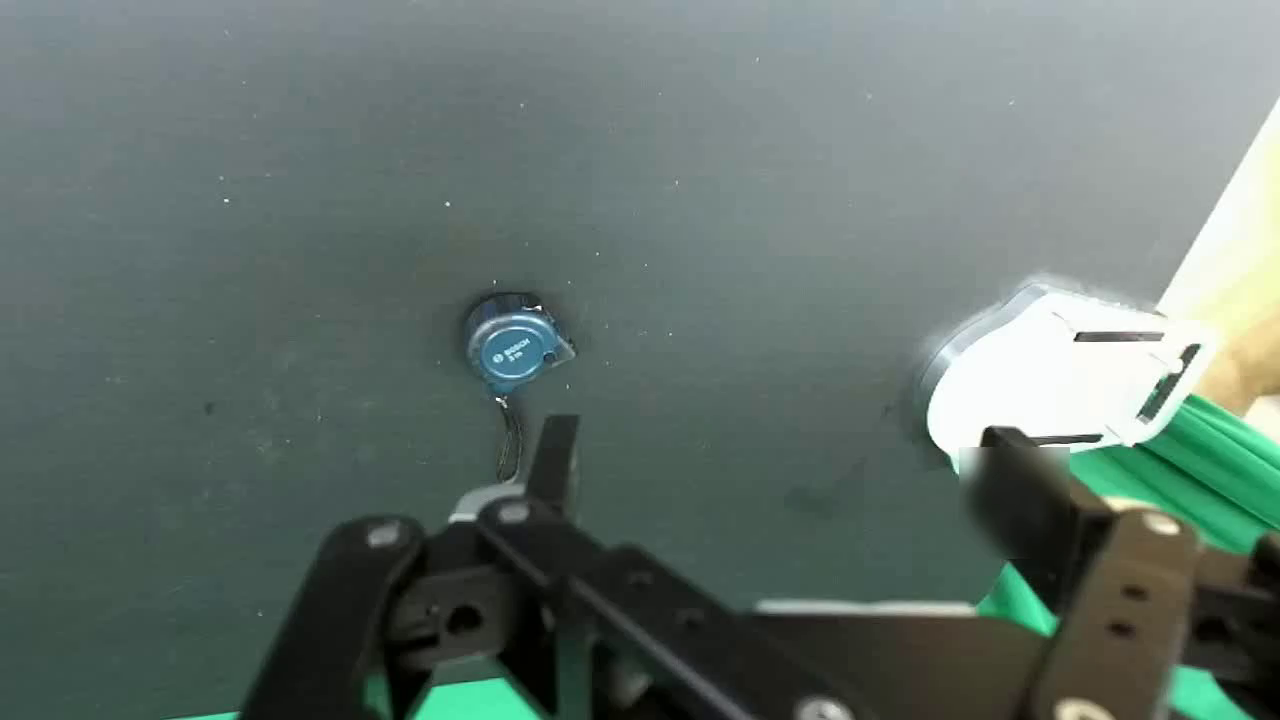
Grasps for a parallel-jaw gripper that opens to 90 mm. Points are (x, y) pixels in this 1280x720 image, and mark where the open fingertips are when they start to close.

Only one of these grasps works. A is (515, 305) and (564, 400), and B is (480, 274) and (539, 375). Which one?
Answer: B

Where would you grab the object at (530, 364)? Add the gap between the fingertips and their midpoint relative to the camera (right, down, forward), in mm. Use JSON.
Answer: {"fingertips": [[451, 338], [578, 315]], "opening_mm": 86, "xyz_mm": [-87, -25, 495]}

